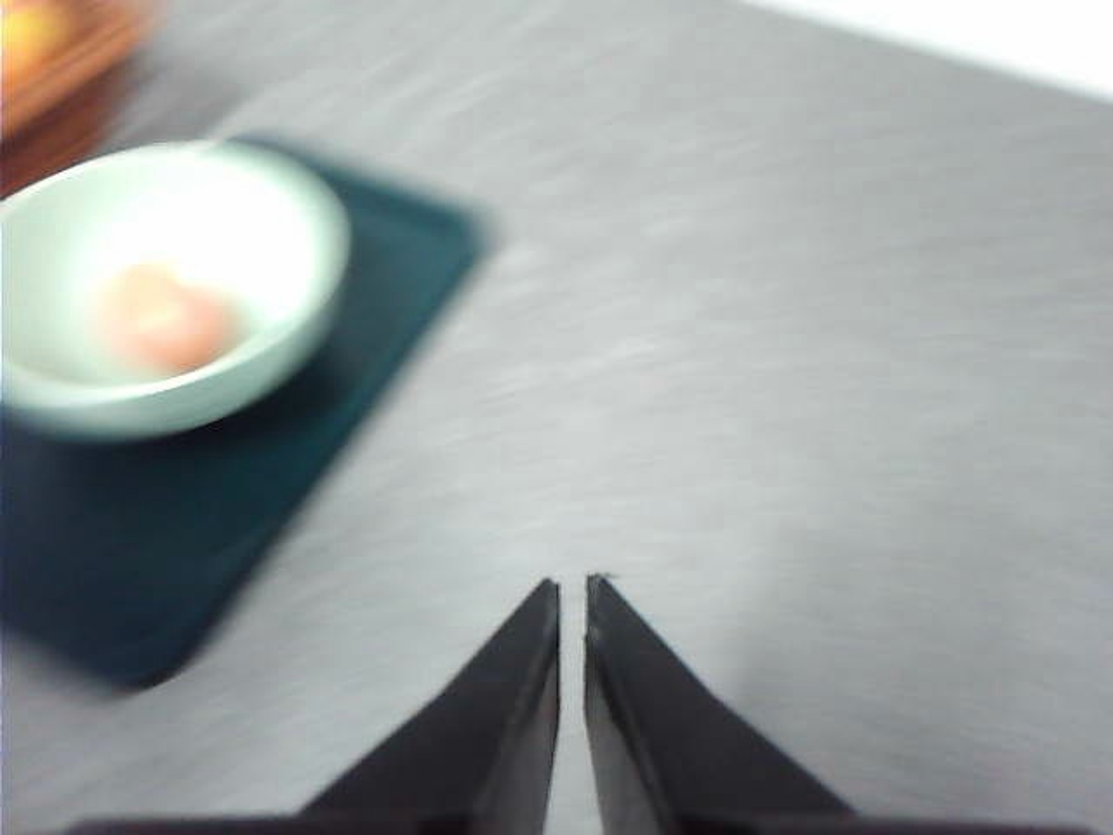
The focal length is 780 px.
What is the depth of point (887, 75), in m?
0.554
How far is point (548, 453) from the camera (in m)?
0.338
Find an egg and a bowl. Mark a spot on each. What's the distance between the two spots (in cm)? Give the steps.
Egg: pixel (167, 326), depth ≈ 31.3 cm
Bowl: pixel (246, 221), depth ≈ 33.7 cm
Offset across the image ≈ 5.2 cm
Depth offset = 33.7 - 31.3 = 2.4 cm
Distance = sqrt(offset across the image^2 + depth offset^2) = sqrt(5.2^2 + 2.4^2) = 5.7 cm
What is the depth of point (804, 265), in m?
0.427
